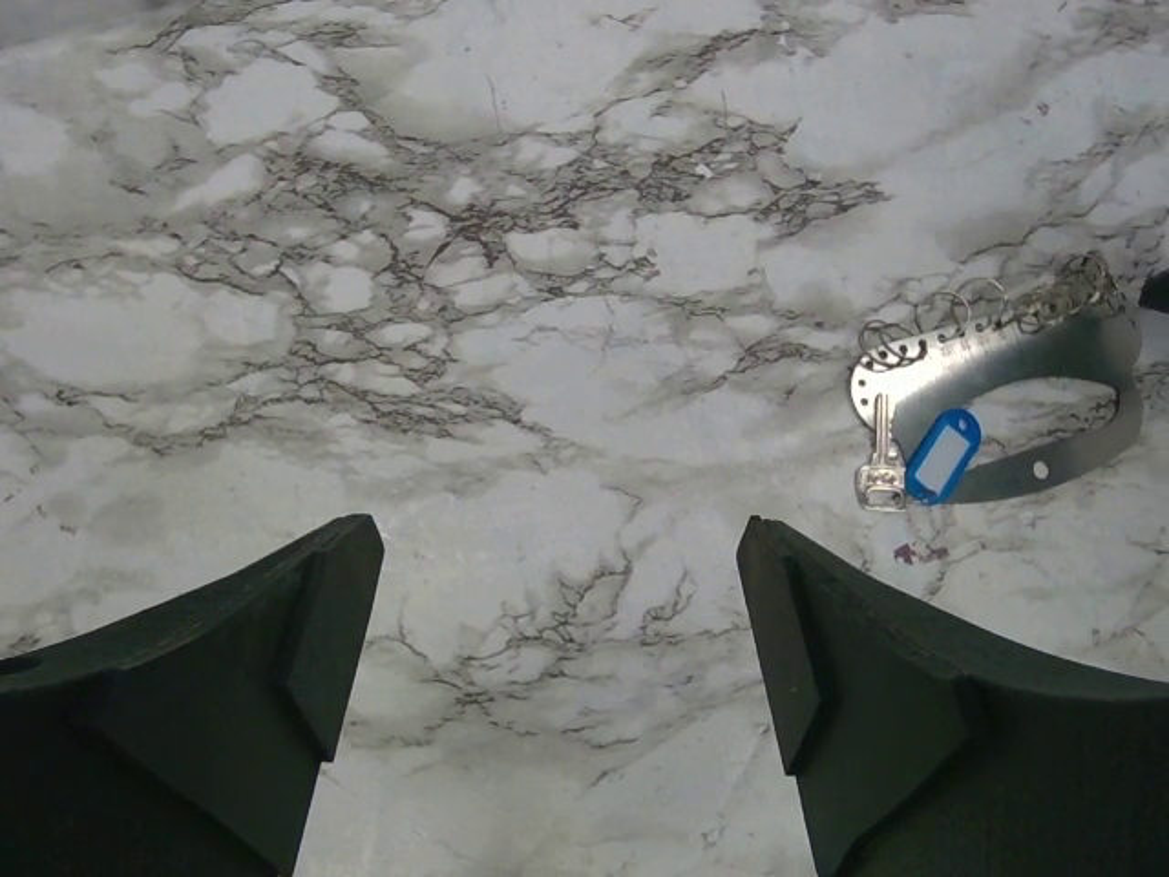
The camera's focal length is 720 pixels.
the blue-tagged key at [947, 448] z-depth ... 318mm
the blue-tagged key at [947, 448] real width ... 24mm
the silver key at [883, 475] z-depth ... 314mm
